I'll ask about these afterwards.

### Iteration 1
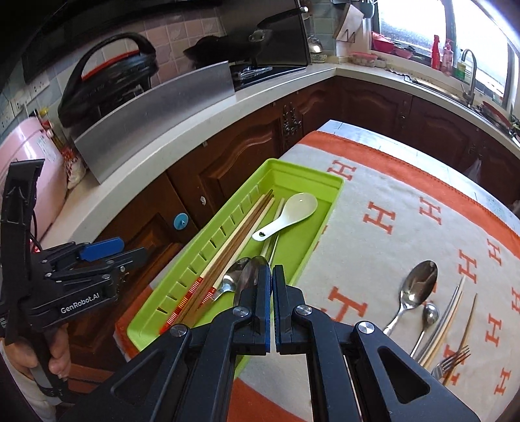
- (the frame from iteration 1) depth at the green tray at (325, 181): 262mm
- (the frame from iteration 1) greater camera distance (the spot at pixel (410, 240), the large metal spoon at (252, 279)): The spot at pixel (410, 240)

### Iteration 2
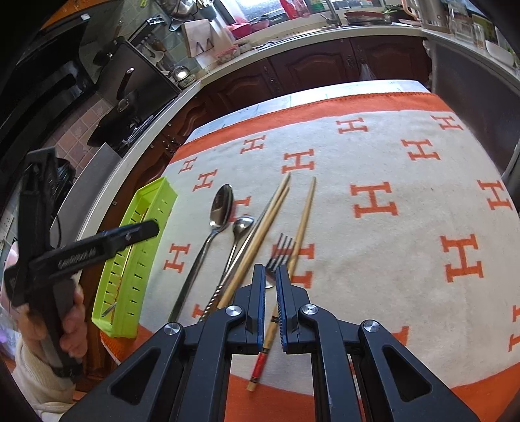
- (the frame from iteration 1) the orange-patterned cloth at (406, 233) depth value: 233mm
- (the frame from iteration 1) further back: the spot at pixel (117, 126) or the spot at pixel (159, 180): The spot at pixel (159, 180)
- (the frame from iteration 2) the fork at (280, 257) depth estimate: 200mm
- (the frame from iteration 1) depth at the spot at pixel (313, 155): 361mm
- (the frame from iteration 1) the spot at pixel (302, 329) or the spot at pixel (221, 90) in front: The spot at pixel (302, 329)
